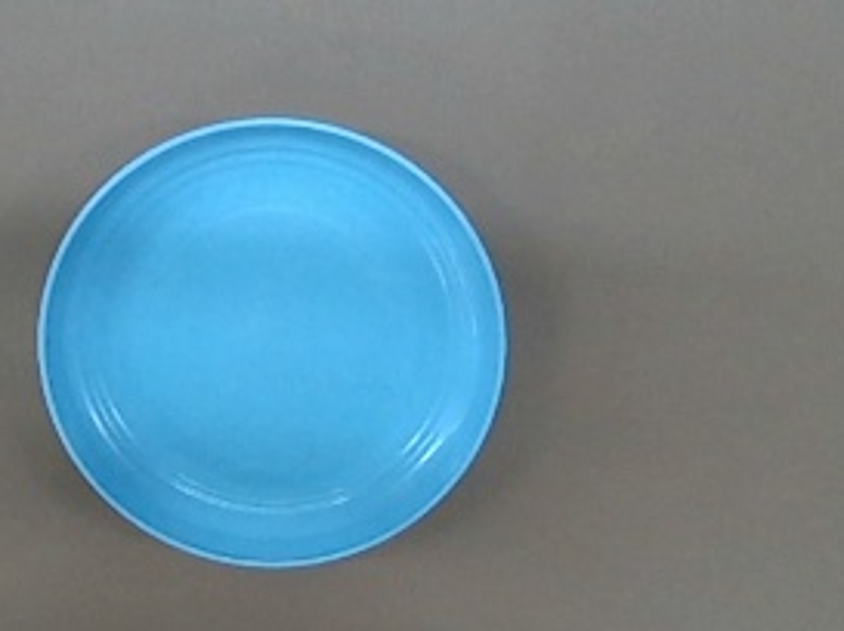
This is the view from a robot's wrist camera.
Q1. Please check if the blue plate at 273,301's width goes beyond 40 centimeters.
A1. no

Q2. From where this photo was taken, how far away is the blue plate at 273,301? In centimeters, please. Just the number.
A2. 52.1

